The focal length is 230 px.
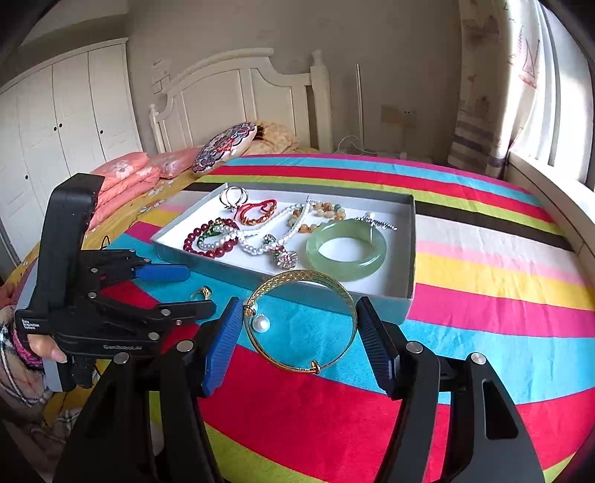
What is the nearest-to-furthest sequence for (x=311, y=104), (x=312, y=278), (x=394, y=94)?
(x=312, y=278) → (x=394, y=94) → (x=311, y=104)

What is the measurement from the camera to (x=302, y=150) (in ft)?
3.706

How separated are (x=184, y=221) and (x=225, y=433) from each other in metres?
0.272

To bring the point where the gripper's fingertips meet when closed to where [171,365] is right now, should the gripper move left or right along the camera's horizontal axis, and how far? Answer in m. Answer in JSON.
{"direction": "left", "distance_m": 0.043}

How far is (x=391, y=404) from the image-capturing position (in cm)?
11.2

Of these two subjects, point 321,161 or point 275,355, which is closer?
point 275,355

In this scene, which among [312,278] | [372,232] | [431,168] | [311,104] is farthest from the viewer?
[311,104]

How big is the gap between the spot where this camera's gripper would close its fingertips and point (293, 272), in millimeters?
22

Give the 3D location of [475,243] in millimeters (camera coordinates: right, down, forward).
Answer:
(217, -3, 221)

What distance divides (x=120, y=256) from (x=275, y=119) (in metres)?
1.215

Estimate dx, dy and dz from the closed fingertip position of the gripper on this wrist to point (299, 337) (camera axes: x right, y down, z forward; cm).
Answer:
(-0.1, 3.3, 3.6)

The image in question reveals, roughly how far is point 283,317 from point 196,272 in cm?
11.8

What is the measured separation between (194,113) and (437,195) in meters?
1.635

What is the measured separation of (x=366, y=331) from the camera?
3.76 inches

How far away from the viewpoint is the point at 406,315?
5.95 inches

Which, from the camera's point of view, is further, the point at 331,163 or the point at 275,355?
the point at 331,163

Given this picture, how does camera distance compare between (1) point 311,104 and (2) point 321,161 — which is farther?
(1) point 311,104

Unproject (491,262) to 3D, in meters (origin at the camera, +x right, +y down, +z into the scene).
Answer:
(0.217, 0.019, 0.191)

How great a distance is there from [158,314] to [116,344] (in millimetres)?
42

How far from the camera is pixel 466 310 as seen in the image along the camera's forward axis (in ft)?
0.511

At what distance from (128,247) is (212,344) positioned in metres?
0.346

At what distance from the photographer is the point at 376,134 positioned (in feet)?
3.340

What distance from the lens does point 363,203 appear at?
292 mm

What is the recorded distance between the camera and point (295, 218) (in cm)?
28.6

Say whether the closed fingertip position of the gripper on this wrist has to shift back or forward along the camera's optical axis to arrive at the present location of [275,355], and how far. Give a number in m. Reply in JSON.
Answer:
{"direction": "forward", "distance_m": 0.025}

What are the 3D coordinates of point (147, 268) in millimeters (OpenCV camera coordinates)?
(-150, 22, 190)

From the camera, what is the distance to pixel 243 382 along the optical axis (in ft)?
0.452
